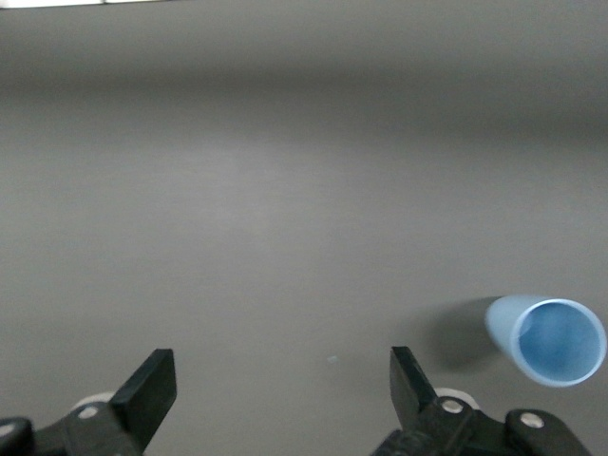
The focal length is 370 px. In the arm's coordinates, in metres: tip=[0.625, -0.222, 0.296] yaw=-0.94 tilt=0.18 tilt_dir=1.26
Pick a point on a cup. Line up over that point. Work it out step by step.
Cup: at (552, 336)
Going straight down, the gripper lands at: (325, 295)
Error right in the picture ≈ 0.250 m
Error up in the picture ≈ -0.043 m
Picture right, in the arm's axes = (cos(yaw), sin(yaw)) = (cos(-0.94), sin(-0.94)) = (0.590, -0.808)
Picture up, in the arm's axes = (-sin(yaw), cos(yaw)) = (0.808, 0.590)
Move = error right × picture right + error up × picture up = 0.250 × (0.590, -0.808) + (-0.043) × (0.808, 0.590) = (0.113, -0.227) m
New position = tip + move = (0.625, -0.222) + (0.113, -0.227) = (0.738, -0.449) m
Distance to move = √(0.113² + (-0.227)²) = 0.254 m
Lined up to begin with (within 0.02 m)? 0.254 ≥ 0.02, so no
